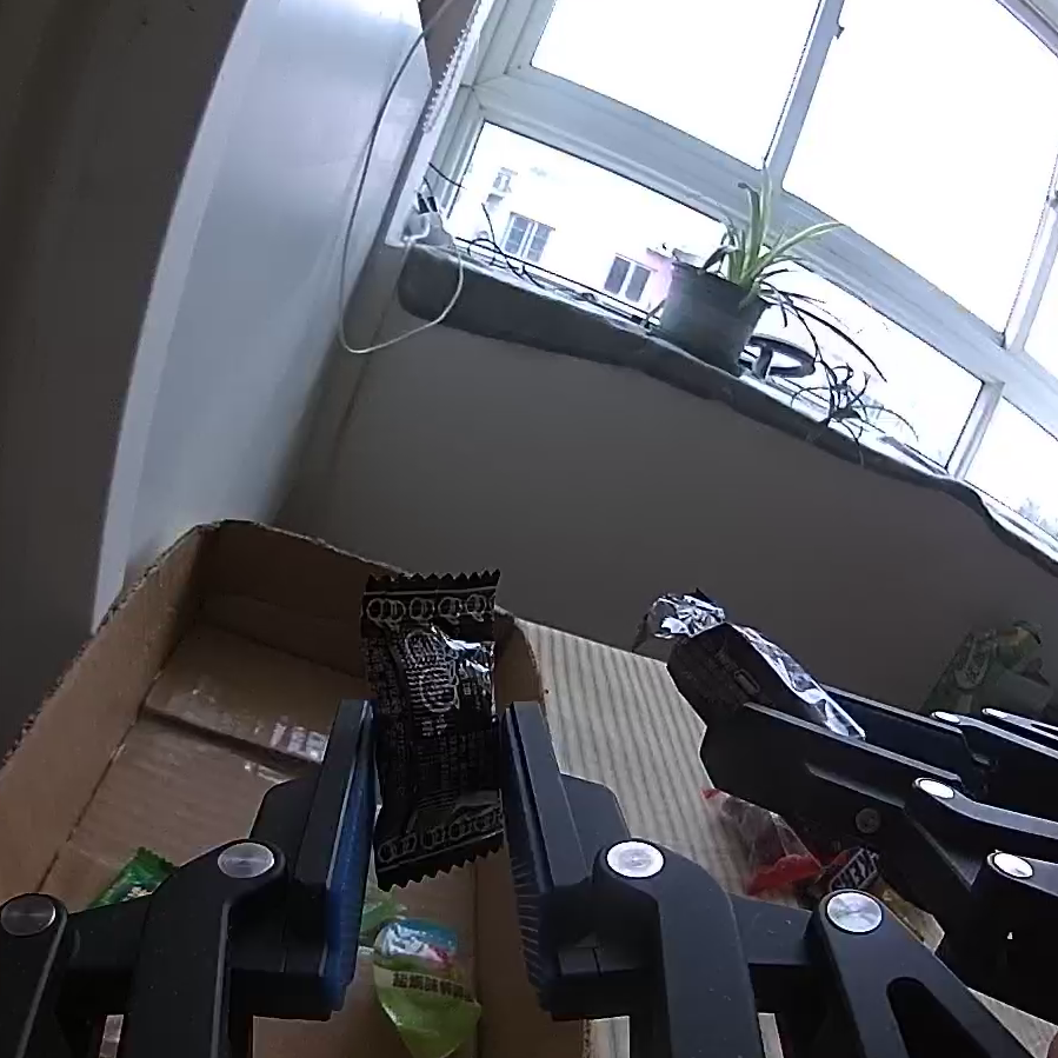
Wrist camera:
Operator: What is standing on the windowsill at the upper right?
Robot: A potted plant
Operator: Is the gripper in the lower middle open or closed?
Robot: It is partly open, with its jaws held apart by the item between them.
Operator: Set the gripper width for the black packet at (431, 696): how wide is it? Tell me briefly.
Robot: Just about 1.9 centimeters.
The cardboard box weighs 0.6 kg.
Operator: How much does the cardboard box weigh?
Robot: The cardboard box weighs 0.6 kg.
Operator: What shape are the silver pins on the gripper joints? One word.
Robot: Round
